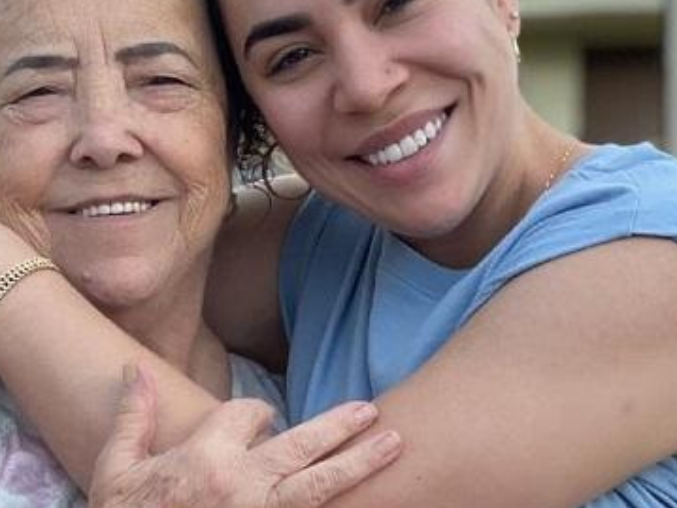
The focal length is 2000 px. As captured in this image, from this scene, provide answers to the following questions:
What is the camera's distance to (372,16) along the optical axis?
2.16 m

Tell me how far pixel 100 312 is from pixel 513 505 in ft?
1.87

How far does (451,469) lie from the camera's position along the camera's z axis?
6.61ft

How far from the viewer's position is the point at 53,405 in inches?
84.8

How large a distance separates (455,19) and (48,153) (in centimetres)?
49

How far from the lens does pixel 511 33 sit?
7.71ft

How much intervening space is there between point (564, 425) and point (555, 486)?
63 millimetres

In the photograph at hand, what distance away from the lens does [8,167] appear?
7.52ft

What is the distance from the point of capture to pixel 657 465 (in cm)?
212

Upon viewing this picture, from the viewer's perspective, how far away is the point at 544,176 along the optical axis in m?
2.30

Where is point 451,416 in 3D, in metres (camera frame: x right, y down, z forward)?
(0.11, 0.16, 2.02)

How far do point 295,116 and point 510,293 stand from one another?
1.13ft

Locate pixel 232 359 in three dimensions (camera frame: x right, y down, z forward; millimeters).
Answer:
(-137, 137, 2595)

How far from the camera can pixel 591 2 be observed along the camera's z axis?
10.3 m

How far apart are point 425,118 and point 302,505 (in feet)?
1.53

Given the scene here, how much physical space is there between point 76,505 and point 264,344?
1.61ft

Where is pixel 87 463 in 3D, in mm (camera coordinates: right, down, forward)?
(-271, 226, 2160)

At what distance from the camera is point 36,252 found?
89.5 inches
